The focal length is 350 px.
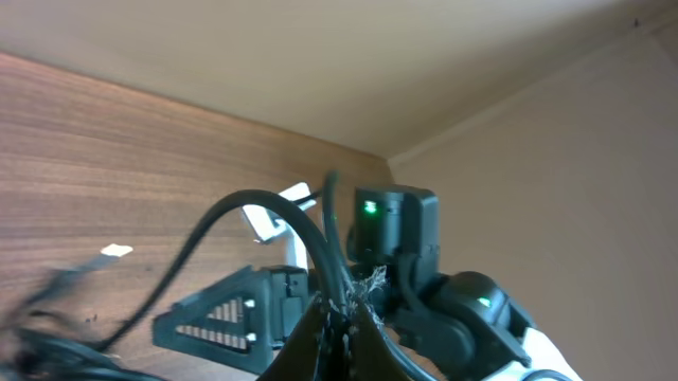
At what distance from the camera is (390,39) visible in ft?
1.860

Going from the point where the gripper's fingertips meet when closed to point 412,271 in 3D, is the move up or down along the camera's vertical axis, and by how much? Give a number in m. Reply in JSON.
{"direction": "down", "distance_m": 0.028}

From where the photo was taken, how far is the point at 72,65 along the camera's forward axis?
450 mm

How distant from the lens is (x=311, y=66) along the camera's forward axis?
1.896 feet

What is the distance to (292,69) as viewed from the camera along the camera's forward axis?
1.882 ft

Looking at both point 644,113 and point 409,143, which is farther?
point 409,143

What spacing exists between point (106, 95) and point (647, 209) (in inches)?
37.96

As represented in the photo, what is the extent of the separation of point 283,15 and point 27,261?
0.414m

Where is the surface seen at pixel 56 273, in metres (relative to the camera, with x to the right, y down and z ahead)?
(-0.301, 0.088, 0.362)

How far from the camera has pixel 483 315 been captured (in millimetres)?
231

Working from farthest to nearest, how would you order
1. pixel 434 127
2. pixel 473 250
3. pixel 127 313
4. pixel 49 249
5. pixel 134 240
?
pixel 434 127 → pixel 473 250 → pixel 134 240 → pixel 127 313 → pixel 49 249

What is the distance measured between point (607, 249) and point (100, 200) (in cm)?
89.5

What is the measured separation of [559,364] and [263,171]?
0.525m

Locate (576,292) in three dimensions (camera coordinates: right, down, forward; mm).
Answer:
(501, 214, 719)

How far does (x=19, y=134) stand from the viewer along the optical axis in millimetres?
386

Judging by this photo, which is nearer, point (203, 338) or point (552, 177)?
point (203, 338)

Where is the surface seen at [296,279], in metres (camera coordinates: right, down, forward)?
(-0.031, 0.063, 0.244)

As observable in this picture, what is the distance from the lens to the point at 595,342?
0.691 metres

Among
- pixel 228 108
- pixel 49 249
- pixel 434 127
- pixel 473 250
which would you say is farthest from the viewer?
pixel 434 127

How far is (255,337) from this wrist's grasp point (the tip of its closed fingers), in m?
0.144

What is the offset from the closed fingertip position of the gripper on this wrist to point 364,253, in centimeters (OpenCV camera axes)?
(2.1, 1.6, 17.8)

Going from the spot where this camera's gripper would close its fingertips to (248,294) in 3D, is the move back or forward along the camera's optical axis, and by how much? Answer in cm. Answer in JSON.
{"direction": "forward", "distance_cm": 12.7}

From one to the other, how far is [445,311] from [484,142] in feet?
2.382

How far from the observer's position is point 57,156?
40.5 cm

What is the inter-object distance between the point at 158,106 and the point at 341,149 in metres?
0.446

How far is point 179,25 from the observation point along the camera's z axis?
44.0 centimetres
